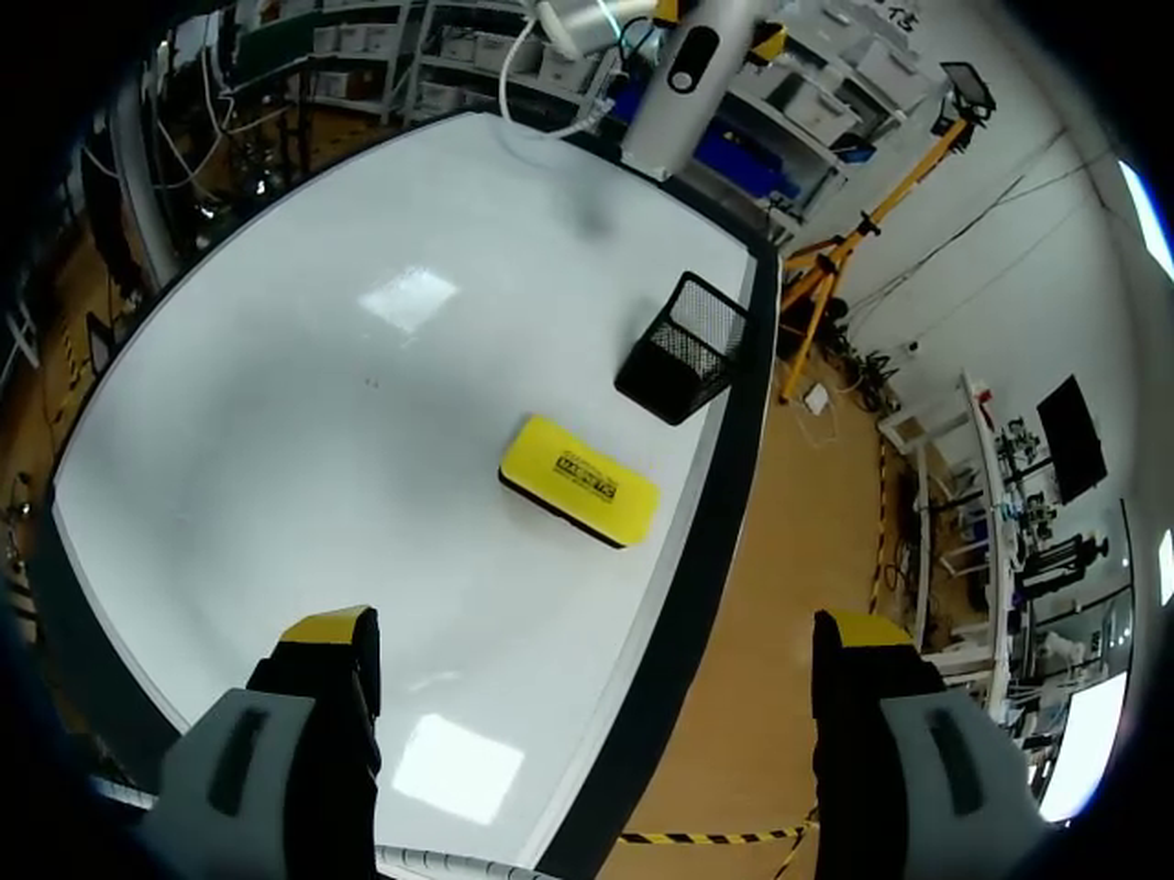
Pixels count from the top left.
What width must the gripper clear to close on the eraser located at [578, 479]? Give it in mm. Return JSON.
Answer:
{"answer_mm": 51}
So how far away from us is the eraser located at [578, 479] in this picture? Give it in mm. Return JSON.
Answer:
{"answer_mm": 264}
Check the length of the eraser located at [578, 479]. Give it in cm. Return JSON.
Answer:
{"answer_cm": 11.3}
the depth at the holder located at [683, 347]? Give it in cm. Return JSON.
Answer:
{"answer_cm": 26.8}
